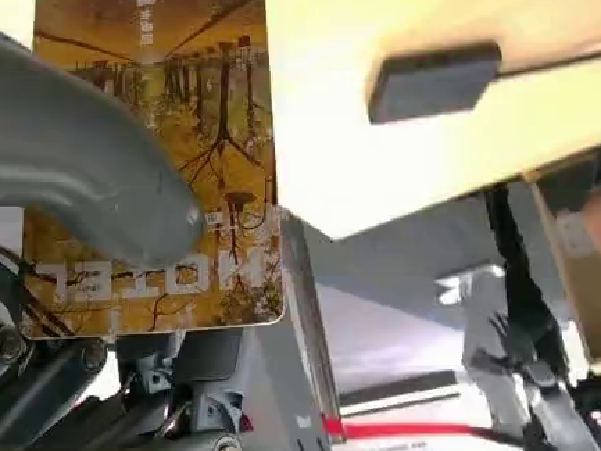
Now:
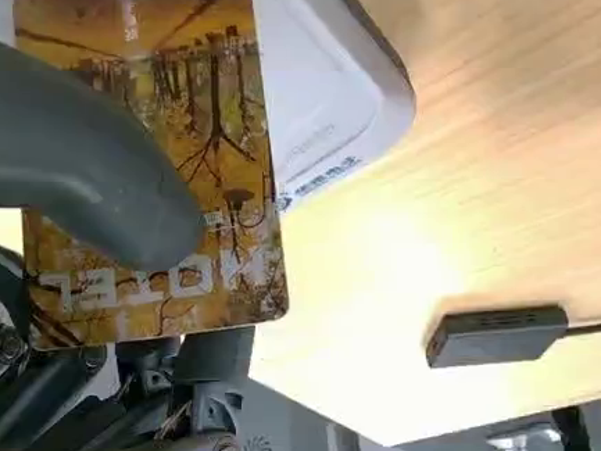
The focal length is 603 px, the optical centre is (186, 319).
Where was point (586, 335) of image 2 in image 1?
[519, 77]
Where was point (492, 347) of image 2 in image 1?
[429, 94]
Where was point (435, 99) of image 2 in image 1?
out of view
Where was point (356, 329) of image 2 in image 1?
[298, 82]
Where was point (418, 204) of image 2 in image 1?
out of view
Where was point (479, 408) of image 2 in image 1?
[421, 186]
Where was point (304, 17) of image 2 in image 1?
out of view
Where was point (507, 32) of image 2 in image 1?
out of view
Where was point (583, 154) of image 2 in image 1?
out of view
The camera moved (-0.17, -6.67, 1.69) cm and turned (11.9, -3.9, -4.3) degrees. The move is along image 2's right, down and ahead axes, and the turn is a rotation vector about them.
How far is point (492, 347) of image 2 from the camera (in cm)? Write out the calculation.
In image 1: (429, 94)
Lens distortion: small
Without the rotation = (429, 94) rotated by (-11.9, 3.9, 4.3) degrees = (476, 243)
Disparity in y = 243 - 347 = -104 px
Pixels from centre = 243 - 319 = -76 px
Depth = (focal length * move down - pixels from centre * move ahead) / disparity = (603 * (-6.67) - (-76) * 1.69) / (-104) = (-4022.01 - (-128.44)) / (-104) = -3893.57 / (-104) = 37.4 cm
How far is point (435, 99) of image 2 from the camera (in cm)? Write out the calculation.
In image 1: out of view, so can't triangulate
Estimated depth ≈ 20.9 cm
